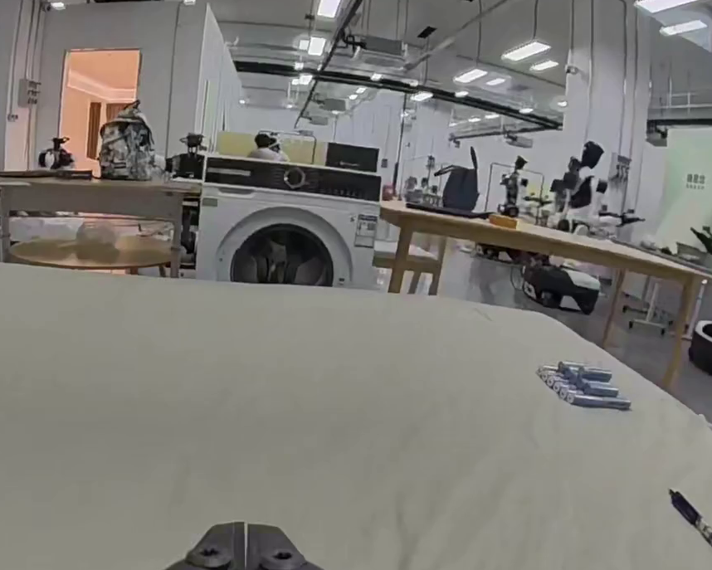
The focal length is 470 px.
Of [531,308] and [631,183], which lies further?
[631,183]

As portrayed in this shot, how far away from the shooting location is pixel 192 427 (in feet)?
1.406

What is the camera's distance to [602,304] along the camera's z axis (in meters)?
4.494

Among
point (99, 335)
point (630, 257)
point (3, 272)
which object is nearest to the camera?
point (99, 335)

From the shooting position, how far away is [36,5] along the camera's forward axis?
15.391 feet

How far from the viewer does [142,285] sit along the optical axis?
895 mm

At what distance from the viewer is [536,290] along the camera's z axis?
4.264 metres

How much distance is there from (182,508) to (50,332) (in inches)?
16.24

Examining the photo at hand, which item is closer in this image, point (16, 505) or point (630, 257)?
point (16, 505)

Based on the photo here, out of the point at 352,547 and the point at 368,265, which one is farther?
the point at 368,265

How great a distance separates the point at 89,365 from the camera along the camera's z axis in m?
0.506

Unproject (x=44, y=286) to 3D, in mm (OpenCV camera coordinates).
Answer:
(-598, -5, 775)

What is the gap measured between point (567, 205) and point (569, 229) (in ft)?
0.827

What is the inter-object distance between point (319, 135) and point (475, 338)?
7.800 meters

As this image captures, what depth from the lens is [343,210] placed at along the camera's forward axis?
5.034ft

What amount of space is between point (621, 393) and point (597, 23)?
7091mm

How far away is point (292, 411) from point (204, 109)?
6.876 m

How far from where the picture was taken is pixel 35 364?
1.543 feet

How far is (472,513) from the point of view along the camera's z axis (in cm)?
38.2

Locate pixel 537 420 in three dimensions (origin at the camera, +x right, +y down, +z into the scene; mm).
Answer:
(243, 168, 581)

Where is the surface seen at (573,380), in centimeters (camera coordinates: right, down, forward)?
(35.2, 14.2, 70.7)

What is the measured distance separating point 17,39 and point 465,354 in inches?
262.27

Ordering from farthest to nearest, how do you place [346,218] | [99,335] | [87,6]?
[87,6] > [346,218] > [99,335]
